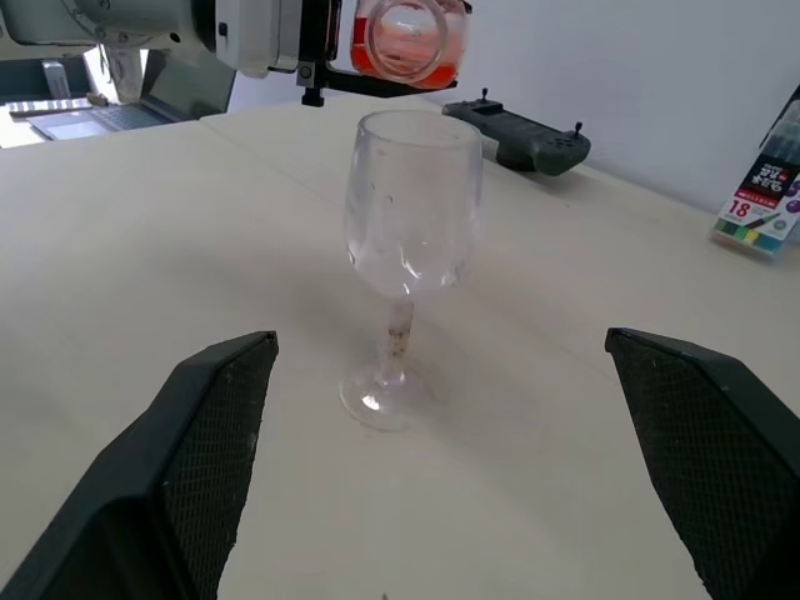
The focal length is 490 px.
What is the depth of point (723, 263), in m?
0.518
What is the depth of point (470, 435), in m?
0.302
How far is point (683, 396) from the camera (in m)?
0.078
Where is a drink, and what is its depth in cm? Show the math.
Position in the image: (403, 54)
Edges: (350, 45), (464, 45)
Size in the image = 464 - 350 = 114 px
Physical size ≈ 5.6 cm
Distance from the camera = focal length · physical size / size in the image = 490 · 5.6 / 114 = 24.1 cm
